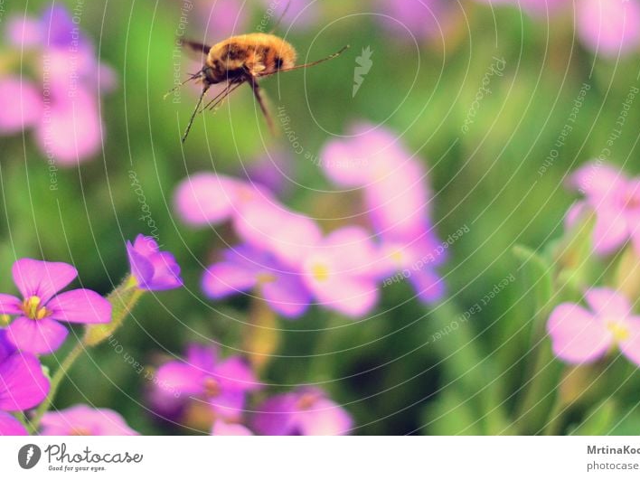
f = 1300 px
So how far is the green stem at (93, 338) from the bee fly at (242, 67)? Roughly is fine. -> 0.03 m
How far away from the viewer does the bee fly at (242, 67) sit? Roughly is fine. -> 0.15 m
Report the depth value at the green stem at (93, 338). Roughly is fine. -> 0.14 m
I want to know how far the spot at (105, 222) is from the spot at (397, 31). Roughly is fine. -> 0.04 m
